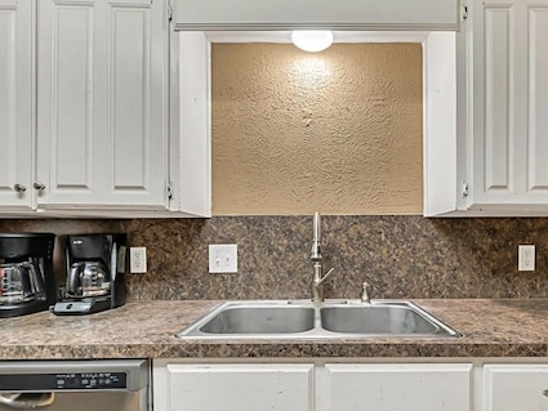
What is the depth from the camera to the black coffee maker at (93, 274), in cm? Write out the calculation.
Edge pixels: (90, 233), (90, 314)
Actual size across the view ≈ 31.7 cm
Size in the image = 314 − 233 = 81 px
Focal length ≈ 440 px
Distance = focal length × actual size / size in the image = 440 × 31.7 / 81 = 172.2 cm
